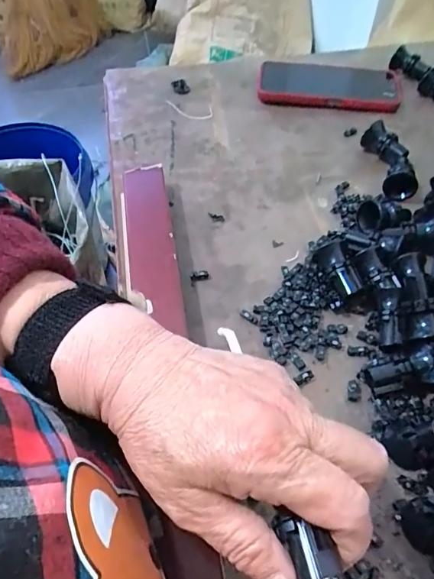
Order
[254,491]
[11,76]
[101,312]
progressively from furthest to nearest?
[11,76] → [101,312] → [254,491]

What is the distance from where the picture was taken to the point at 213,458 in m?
0.169

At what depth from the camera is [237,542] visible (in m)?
0.176

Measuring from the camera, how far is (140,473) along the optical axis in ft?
0.617

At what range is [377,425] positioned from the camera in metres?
0.299

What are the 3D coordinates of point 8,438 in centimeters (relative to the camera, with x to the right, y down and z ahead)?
(-7.3, 5.2, 15.5)

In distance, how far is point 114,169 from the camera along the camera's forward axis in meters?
0.457

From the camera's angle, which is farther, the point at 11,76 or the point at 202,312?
the point at 11,76

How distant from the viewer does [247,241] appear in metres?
0.406

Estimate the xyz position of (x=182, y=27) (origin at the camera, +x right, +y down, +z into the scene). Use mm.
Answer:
(-125, -945, 1614)

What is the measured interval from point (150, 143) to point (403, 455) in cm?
38.3

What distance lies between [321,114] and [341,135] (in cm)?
4.5

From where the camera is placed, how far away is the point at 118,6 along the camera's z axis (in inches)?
94.97

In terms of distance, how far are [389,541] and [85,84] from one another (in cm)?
179.6

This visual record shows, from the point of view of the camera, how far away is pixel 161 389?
191mm

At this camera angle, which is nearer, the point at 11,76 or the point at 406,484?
the point at 406,484

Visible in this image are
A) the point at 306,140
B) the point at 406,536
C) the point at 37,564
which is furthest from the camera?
the point at 306,140

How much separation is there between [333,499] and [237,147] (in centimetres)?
40.4

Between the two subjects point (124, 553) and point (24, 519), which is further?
point (124, 553)

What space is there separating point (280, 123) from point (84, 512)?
46.2cm

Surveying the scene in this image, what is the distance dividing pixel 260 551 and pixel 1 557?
0.319 feet

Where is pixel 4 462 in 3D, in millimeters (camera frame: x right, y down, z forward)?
(-71, 58, 147)

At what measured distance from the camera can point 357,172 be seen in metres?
0.470
